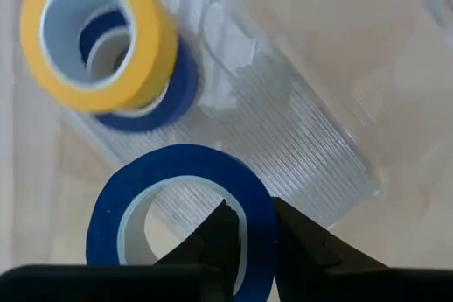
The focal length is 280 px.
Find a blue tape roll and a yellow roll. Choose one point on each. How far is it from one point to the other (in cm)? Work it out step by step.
Blue tape roll: at (182, 162), depth ≈ 9.4 cm
Yellow roll: at (53, 20), depth ≈ 12.0 cm
Gap across the image ≈ 8.5 cm
Depth gap = 12.0 - 9.4 = 2.6 cm
Total distance = sqrt(gap across the image^2 + depth gap^2) = sqrt(8.5^2 + 2.6^2) = 8.9 cm
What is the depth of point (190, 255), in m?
0.062
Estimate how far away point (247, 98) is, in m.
0.169
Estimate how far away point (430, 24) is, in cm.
15.1
